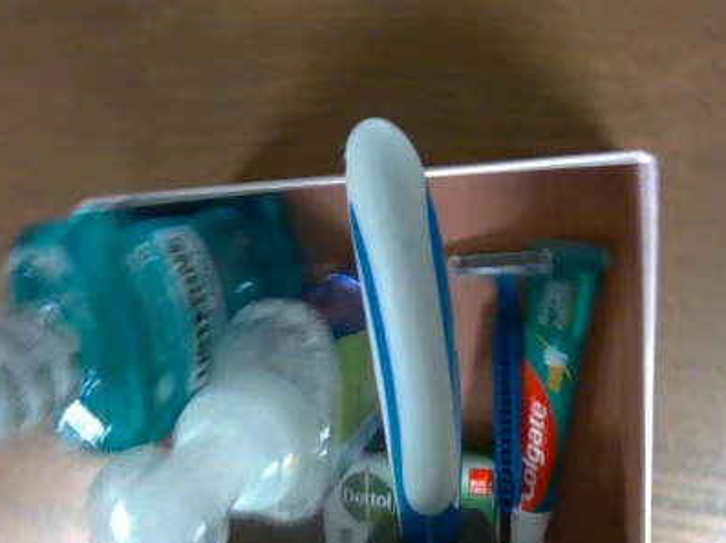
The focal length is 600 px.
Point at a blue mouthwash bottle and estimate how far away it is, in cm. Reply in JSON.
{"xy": [83, 362], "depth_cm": 16.7}
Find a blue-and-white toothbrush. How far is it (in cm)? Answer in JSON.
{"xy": [392, 211], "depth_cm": 6.2}
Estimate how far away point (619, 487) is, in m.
0.28
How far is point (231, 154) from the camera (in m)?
0.29
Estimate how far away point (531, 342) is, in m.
0.26
